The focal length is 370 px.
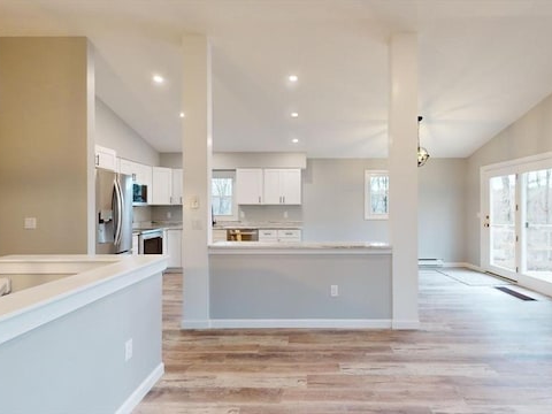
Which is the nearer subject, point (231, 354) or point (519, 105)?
point (231, 354)

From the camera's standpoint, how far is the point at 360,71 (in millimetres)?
4464

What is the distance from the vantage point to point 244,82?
15.8 ft

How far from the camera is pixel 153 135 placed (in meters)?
6.74

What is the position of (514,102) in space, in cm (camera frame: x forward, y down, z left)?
(510, -150, -343)

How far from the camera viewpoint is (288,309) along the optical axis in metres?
3.78

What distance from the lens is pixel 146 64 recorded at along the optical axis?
4.50 metres

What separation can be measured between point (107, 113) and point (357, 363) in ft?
16.7

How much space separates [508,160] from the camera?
19.2ft

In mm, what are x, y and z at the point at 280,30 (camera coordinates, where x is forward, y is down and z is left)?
(3791, -1814, -47)

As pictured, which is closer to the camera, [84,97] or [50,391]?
[50,391]

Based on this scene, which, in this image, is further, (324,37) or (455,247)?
(455,247)

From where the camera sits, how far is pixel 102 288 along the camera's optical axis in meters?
1.99

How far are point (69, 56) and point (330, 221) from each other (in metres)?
5.24

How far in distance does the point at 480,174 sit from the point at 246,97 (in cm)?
468

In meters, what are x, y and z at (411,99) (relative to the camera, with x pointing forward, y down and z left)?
(3.58, -1.07, -1.34)

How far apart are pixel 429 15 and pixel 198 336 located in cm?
374

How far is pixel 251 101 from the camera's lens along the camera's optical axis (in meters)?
5.33

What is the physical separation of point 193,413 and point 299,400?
0.65 m

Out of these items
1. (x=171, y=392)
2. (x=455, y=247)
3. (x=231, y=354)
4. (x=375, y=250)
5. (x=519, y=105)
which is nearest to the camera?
(x=171, y=392)

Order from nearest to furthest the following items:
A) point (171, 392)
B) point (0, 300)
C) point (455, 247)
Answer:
point (0, 300) < point (171, 392) < point (455, 247)

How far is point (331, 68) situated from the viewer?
442cm

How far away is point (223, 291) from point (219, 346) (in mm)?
637
